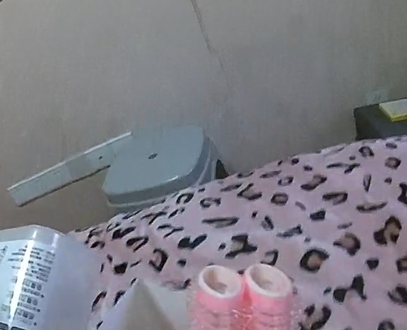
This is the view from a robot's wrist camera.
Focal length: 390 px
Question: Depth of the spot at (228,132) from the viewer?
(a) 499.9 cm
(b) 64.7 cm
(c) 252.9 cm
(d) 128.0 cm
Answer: d

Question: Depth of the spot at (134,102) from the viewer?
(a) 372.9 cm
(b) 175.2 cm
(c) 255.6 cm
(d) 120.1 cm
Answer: d

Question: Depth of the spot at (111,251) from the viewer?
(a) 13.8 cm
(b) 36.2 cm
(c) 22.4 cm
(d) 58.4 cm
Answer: d

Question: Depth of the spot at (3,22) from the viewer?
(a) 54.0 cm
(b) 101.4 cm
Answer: b

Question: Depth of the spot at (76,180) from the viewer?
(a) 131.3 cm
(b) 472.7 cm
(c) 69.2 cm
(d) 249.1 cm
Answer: a

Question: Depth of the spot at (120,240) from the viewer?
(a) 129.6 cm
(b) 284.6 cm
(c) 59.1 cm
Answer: c

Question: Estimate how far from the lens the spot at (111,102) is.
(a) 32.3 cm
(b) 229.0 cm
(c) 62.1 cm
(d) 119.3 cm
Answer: d

